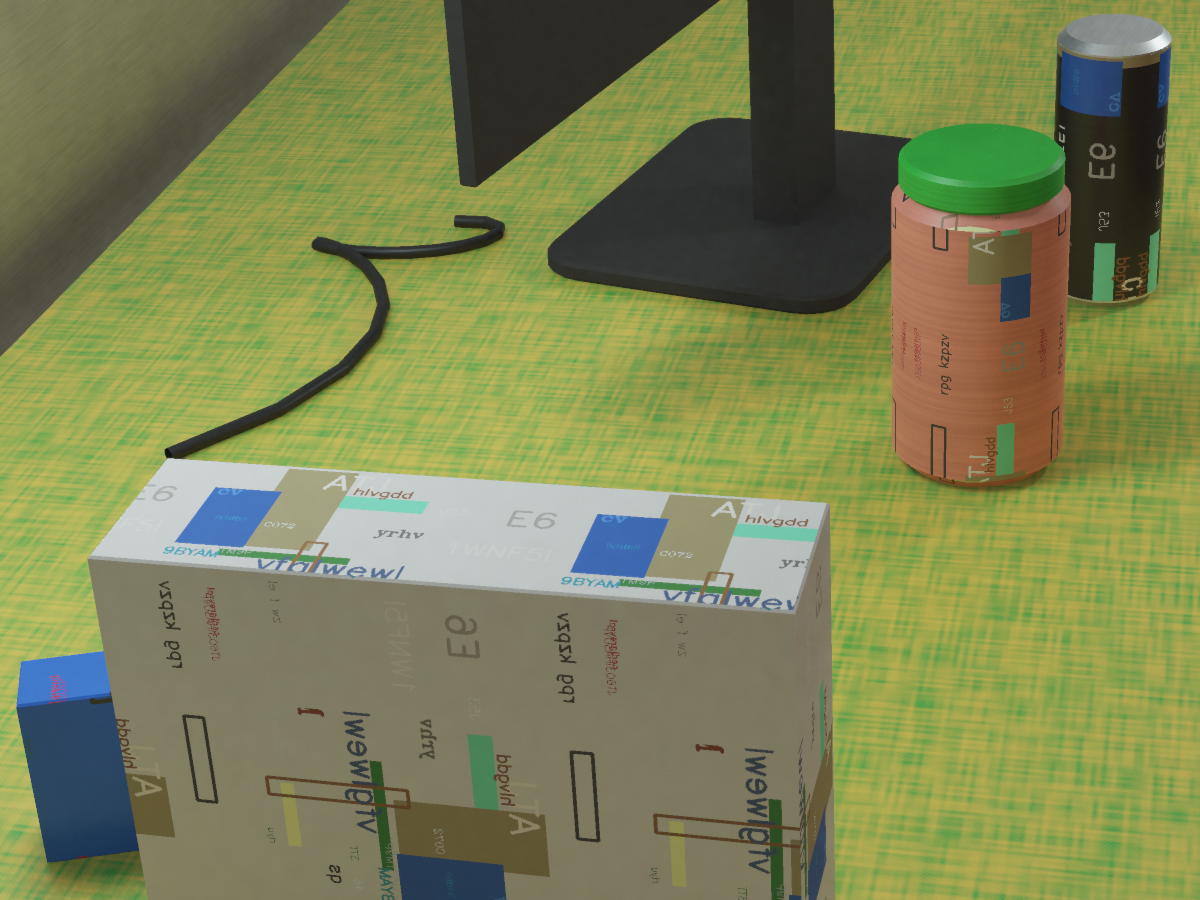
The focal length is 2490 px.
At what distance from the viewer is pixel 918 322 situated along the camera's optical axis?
1042mm

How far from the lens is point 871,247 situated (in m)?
1.274

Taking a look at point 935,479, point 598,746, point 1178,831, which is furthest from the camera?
point 935,479

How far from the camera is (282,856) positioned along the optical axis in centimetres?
77.9

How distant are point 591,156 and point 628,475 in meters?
0.382

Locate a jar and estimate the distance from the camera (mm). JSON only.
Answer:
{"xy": [979, 303], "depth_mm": 1023}

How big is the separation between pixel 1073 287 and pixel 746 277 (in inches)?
6.35

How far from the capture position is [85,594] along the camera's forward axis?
1.033 m

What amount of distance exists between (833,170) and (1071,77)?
194 millimetres

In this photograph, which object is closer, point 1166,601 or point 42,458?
point 1166,601

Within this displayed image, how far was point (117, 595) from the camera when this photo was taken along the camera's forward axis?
29.31 inches

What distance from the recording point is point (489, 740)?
738 millimetres

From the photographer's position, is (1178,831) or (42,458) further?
(42,458)

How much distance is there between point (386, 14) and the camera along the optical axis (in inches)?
66.27

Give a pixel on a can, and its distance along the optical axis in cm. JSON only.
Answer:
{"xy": [1113, 153], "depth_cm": 117.8}

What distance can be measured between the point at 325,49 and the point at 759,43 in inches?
17.64

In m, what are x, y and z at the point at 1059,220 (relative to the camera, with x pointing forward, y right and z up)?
(1.021, 0.188, 0.094)

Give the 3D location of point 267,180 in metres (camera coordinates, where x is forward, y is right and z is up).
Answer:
(1.429, -0.191, 0.154)

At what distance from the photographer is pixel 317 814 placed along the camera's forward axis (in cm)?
76.7
